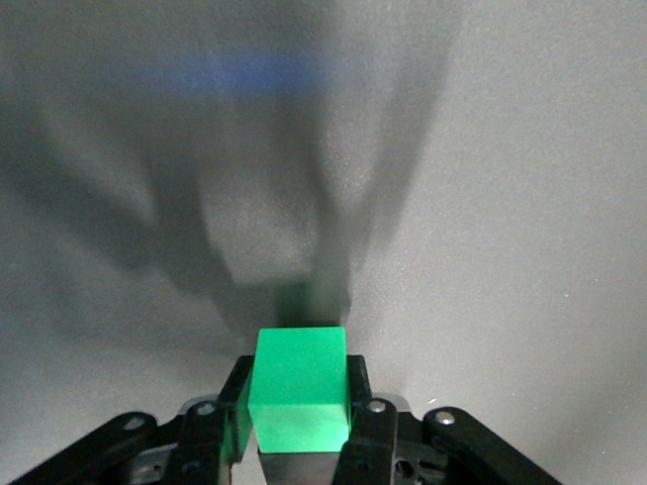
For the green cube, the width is 0.03 metres.
